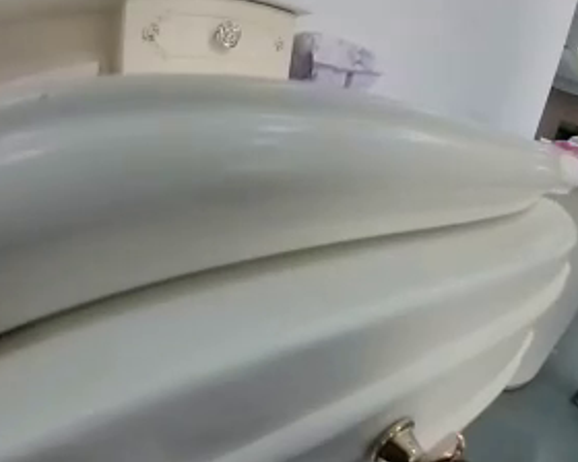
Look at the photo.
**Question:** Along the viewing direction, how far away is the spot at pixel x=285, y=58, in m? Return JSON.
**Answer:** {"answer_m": 0.356}

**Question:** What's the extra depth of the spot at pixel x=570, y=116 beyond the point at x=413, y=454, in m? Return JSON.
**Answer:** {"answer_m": 4.605}

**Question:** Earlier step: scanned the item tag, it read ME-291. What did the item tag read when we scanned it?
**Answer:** ME-291

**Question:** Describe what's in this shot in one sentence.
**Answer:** A close view of a large glossy white piece with a curved, ridged top and a brass-coloured metal fitting low on its side, with a cream box-like piece with ornate metal decoration and a purple-and-white item behind it.

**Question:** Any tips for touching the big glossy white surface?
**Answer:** Go gently, avoid scratching the finish.

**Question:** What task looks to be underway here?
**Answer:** It's not clear from this view; the camera is just close to a large glossy white object.

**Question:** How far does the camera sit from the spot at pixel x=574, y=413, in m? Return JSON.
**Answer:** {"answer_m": 0.630}

